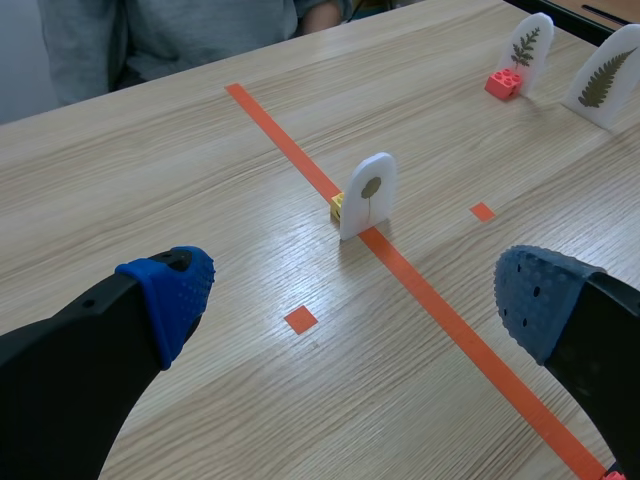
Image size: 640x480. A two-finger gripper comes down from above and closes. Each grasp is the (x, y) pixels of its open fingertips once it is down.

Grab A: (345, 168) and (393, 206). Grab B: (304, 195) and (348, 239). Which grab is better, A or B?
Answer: A

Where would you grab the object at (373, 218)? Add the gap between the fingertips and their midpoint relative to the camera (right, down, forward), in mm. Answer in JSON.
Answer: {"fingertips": [[325, 200], [411, 173]], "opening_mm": 81, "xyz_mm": [38, -51, 327]}

